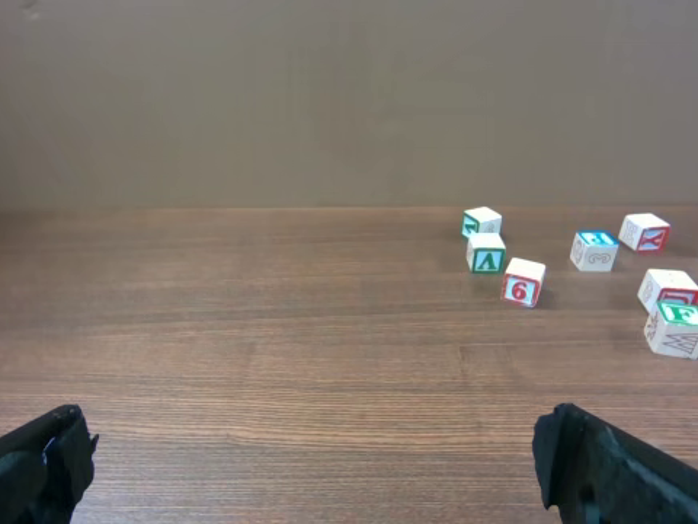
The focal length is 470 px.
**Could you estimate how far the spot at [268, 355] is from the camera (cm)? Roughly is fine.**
37

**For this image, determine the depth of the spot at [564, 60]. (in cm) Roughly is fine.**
54

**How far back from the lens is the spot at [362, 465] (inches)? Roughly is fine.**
11

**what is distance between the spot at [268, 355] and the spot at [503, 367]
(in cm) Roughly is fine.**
18

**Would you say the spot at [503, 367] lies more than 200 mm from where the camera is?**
Yep.

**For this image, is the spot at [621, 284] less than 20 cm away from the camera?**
Nope.

